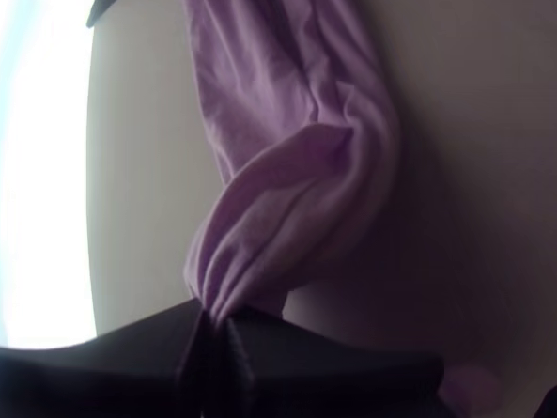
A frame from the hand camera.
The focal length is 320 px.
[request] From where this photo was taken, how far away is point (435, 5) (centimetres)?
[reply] Depth: 13.9 cm.
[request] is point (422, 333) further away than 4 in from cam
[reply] Yes.
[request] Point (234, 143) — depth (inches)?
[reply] Close to 7.5 in.
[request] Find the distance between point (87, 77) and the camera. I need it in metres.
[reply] About 0.435 m.
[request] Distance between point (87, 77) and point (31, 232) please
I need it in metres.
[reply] It's about 0.285 m.
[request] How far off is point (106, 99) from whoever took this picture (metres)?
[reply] Looks like 0.373 m.
